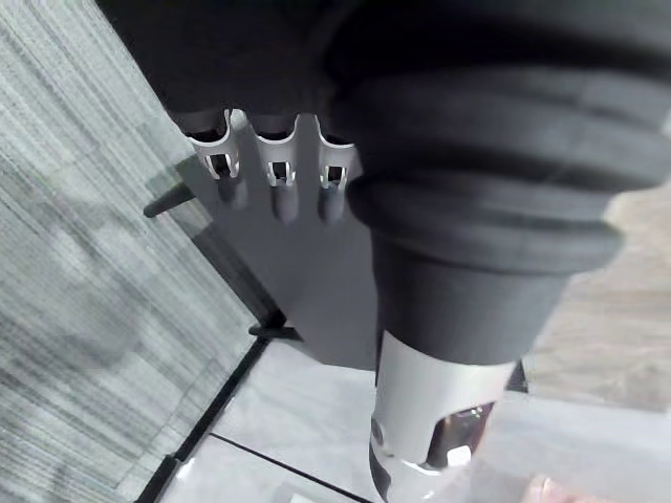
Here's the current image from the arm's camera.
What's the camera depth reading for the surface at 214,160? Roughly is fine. Approx. 142 millimeters.
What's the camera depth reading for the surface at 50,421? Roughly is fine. Approx. 566 millimeters.
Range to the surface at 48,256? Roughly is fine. Approx. 560 millimeters.
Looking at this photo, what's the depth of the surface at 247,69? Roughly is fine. Approx. 71 millimeters.
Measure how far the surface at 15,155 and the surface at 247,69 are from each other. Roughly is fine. Approx. 704 millimeters.
